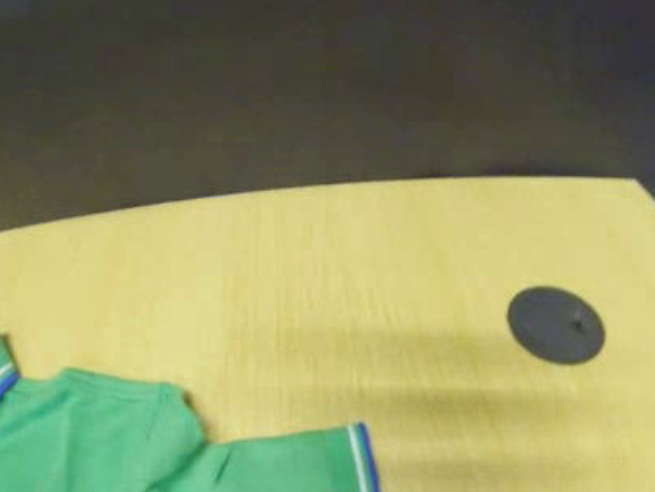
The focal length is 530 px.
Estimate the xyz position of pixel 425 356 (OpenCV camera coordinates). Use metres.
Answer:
(0.045, 0.057, 0.228)

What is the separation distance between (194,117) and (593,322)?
9.97 inches

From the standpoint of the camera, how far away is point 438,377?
21.9 cm

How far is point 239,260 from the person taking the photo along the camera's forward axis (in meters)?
0.288

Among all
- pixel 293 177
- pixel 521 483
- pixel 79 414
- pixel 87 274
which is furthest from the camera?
pixel 293 177

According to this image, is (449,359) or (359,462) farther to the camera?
(449,359)

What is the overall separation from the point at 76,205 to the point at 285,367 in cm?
21.3

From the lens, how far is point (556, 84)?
276 millimetres

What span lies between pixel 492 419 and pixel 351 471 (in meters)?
0.067

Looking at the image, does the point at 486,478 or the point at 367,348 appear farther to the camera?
the point at 367,348

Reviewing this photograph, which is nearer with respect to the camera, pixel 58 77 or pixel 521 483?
pixel 521 483

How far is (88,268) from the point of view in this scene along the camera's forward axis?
29.5 cm

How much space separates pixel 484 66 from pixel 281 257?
0.563 feet

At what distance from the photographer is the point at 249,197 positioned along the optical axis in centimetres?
34.0

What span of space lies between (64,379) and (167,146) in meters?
0.166

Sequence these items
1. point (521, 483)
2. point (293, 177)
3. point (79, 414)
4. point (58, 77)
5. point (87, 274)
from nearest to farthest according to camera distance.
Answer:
point (521, 483)
point (79, 414)
point (58, 77)
point (87, 274)
point (293, 177)

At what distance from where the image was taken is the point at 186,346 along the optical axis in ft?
0.791

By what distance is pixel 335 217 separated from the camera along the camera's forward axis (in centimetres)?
31.6

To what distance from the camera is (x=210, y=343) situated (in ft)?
0.793

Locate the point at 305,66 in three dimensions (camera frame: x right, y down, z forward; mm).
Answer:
(-11, -113, 266)

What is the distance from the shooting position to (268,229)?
30.8cm

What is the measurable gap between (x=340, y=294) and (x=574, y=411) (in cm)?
13.3

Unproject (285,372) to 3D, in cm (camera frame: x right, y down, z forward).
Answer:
(-1.9, 6.5, 22.5)
